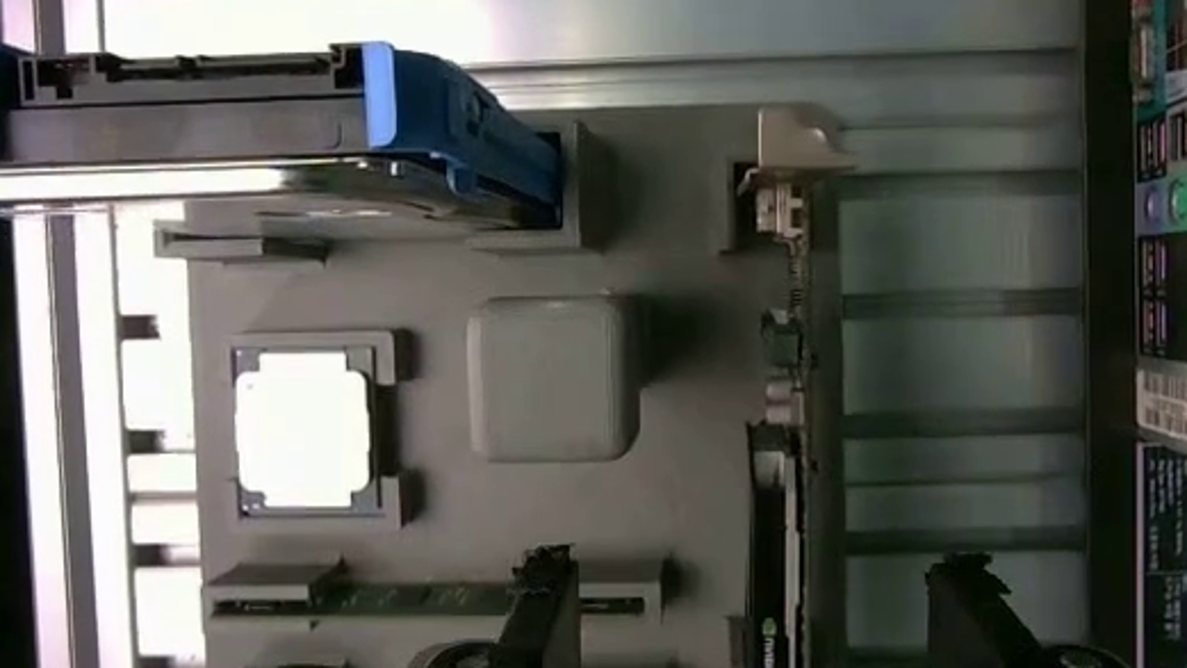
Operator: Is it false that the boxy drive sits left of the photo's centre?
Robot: No.
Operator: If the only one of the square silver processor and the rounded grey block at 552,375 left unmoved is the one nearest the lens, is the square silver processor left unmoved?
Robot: No.
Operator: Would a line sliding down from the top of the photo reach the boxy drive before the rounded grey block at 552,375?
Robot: Yes.
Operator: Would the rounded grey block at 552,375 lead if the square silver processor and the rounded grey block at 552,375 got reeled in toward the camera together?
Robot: Yes.
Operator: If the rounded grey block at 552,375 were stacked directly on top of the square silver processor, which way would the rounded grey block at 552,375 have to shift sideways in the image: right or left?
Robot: Left.
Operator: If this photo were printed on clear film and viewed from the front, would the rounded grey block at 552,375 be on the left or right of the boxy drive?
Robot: Right.
